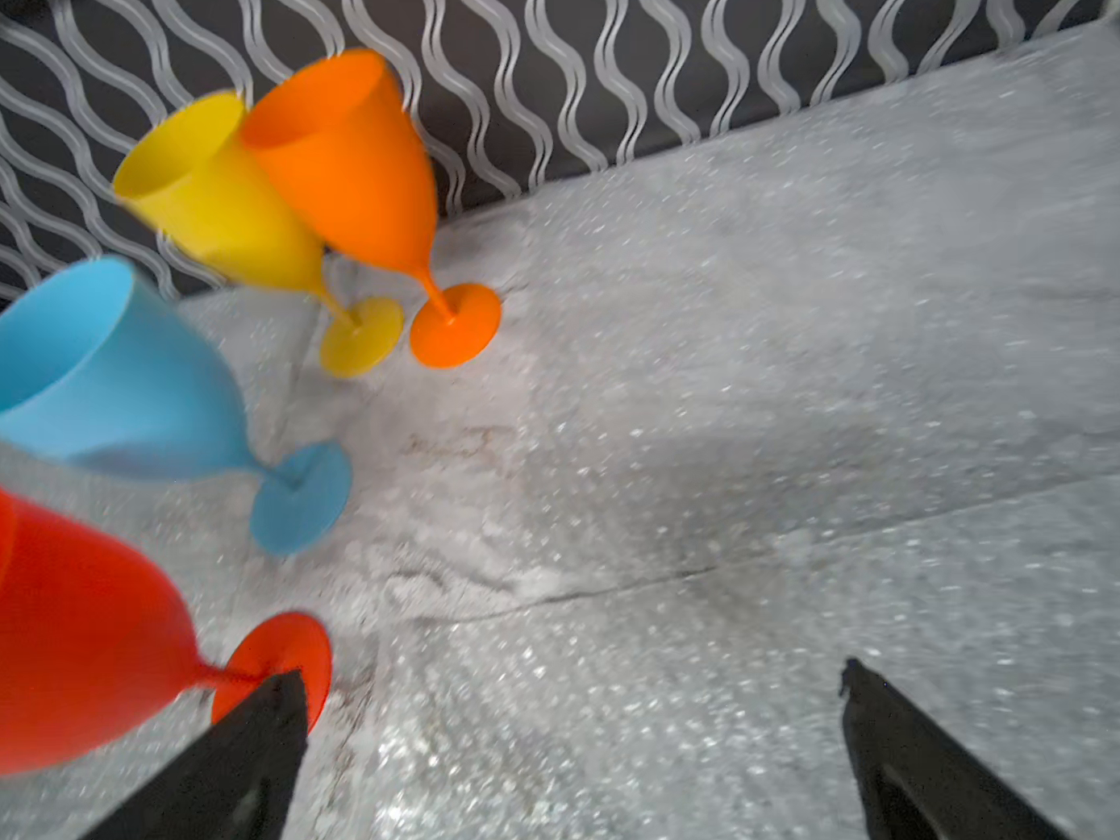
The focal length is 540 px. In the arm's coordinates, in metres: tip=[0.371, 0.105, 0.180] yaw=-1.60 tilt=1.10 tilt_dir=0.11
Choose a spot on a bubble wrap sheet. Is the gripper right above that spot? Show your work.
Bubble wrap sheet: at (924, 380)
Spot straight below the gripper: (698, 775)
Offset right in the image ≈ 0.138 m
Offset up in the image ≈ 0.165 m
Image right, in the arm's axes = (cos(yaw), sin(yaw)) = (cos(-1.60), sin(-1.60)) = (-0.029, -1.000)
Image up, in the arm's axes = (-sin(yaw), cos(yaw)) = (1.000, -0.029)
Move = offset right × image right + offset up × image up = 0.138 × (-0.029, -1.000) + 0.165 × (1.000, -0.029) = (0.161, -0.143) m
Target = tip + move = (0.371, 0.105) + (0.161, -0.143) = (0.532, -0.038) m
Length of the move = √(0.161² + (-0.143)²) = 0.215 m
Lined up (within 0.02 m)? 0.215 ≥ 0.02, so no
